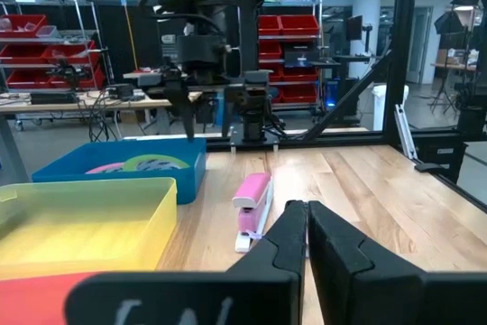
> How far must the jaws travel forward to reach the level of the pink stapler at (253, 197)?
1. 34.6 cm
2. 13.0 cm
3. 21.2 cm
3.
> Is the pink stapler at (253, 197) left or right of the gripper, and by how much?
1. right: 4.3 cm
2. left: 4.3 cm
2.
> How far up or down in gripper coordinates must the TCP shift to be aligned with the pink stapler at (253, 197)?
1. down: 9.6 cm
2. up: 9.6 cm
1.
